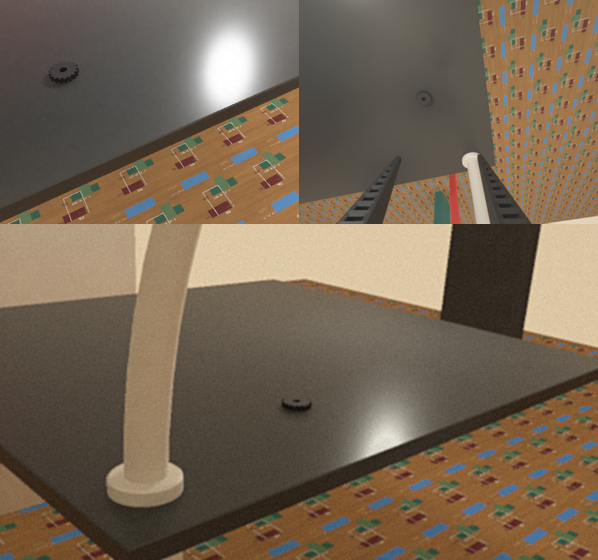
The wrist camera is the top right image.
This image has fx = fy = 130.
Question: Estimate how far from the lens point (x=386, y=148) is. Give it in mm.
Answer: Maybe 543 mm.

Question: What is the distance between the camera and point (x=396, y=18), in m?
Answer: The camera is 0.318 m from point (x=396, y=18).

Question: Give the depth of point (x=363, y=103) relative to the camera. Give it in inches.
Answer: Point (x=363, y=103) sits about 17.1 in away.

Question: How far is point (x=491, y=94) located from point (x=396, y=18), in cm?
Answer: Estimated: 122.0 cm.

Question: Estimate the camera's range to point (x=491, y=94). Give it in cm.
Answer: It's 139.0 cm away.

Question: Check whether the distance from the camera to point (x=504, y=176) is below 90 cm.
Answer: no

